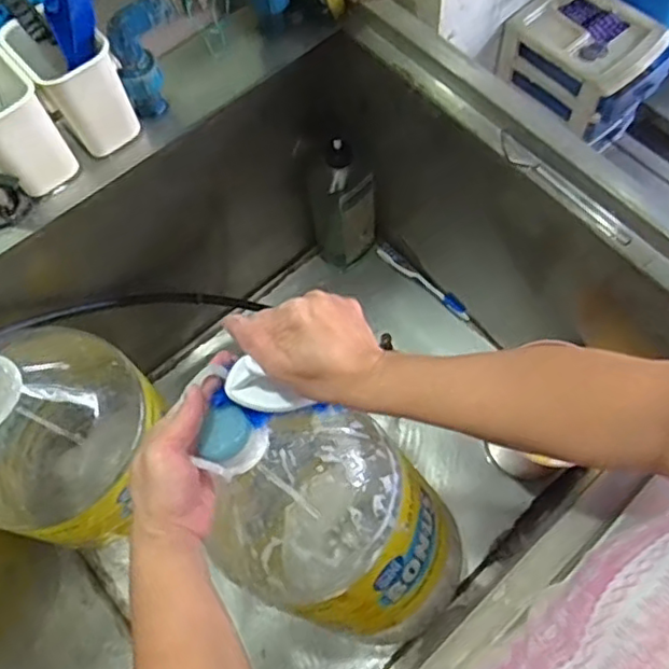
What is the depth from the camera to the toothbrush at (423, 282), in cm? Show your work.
Edges: (377, 244), (472, 320)
Actual span across the line of sight ≈ 19.0 cm
Apparent span = sqrt((472 - 377)^2 + (320 - 244)^2) = 122 px
Focal length ≈ 660 px
Depth = focal length * actual span / apparent span = 660 * 19.0 / 122 = 102.8 cm
